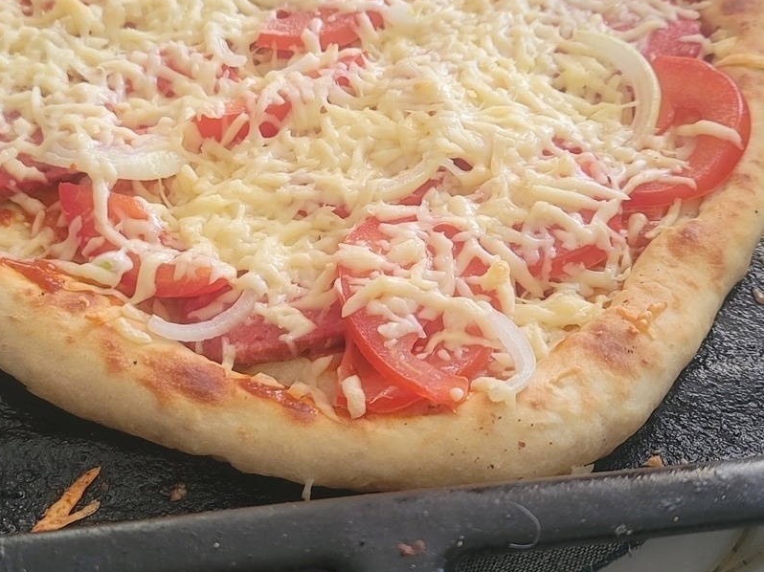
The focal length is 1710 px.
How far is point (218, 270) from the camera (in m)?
0.477
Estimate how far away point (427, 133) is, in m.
0.514
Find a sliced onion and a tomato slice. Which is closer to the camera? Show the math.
Sliced onion: pixel (632, 75), depth ≈ 54.5 cm
Tomato slice: pixel (408, 349), depth ≈ 46.1 cm
Comparison: 46.1 < 54.5
Closer: tomato slice
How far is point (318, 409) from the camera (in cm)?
45.5
